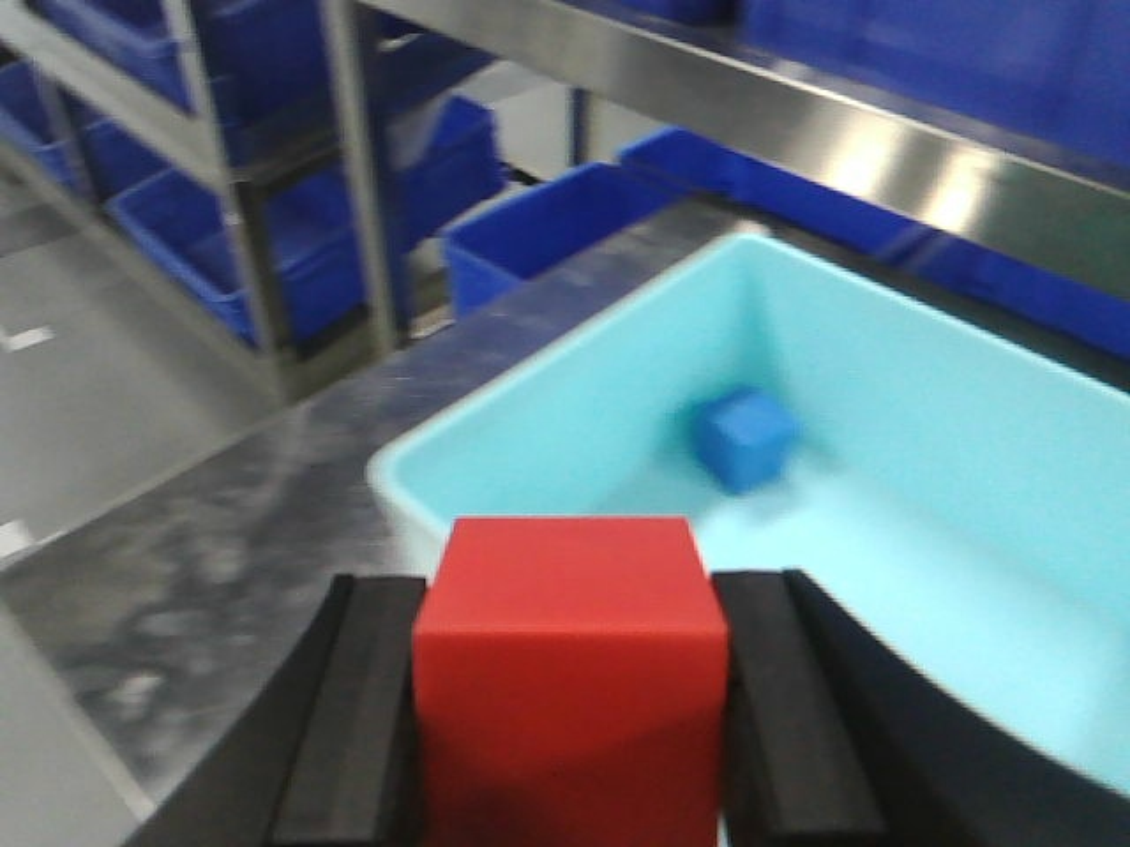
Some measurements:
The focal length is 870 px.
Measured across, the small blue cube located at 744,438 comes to 2.0 inches.
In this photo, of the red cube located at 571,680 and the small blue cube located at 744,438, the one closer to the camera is the red cube.
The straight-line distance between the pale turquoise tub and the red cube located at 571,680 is 14.6 inches.
